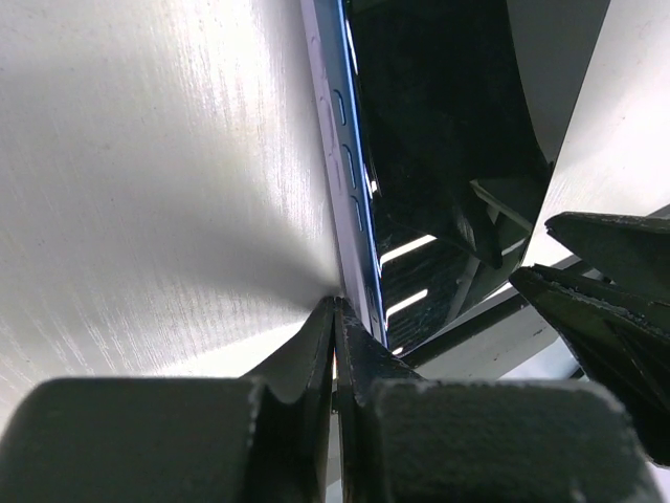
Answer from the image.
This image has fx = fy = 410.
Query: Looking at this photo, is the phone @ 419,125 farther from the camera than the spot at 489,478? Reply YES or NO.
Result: YES.
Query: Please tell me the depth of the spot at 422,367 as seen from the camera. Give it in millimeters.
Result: Its depth is about 247 mm.
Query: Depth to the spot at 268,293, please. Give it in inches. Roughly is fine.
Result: 5 in, roughly.
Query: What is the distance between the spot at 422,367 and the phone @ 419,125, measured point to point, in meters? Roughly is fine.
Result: Close to 0.17 m.
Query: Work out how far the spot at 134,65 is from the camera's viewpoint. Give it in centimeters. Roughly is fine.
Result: Approximately 7 cm.
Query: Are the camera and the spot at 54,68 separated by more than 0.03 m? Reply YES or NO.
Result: YES.
